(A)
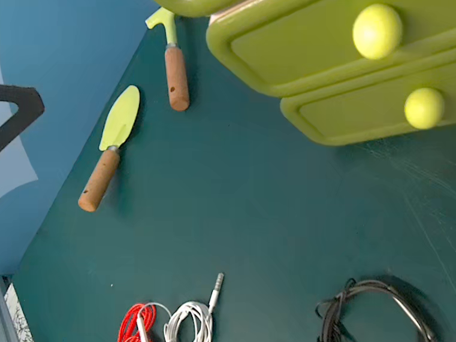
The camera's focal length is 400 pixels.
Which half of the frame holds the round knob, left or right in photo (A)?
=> Right
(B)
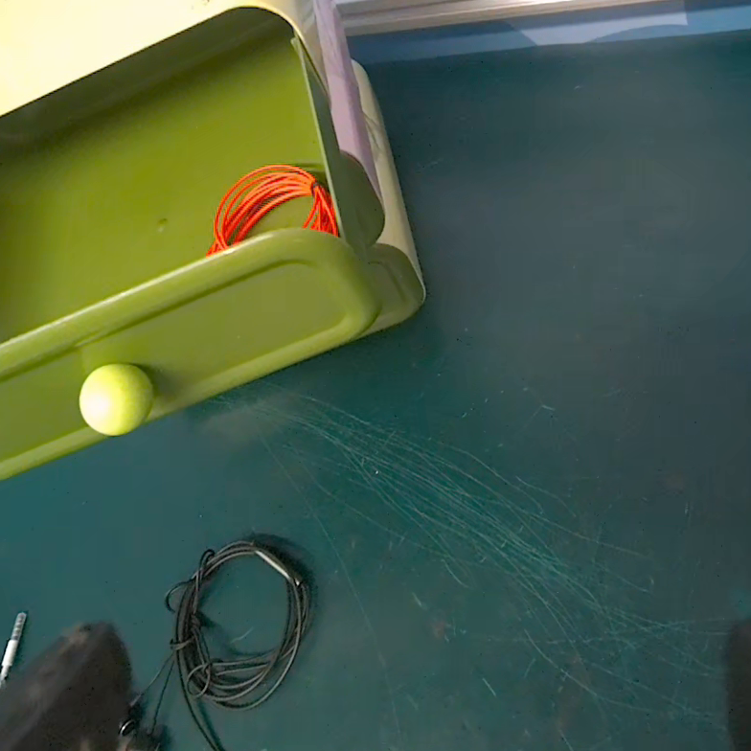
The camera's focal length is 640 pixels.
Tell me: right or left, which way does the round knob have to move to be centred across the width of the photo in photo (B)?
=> Right
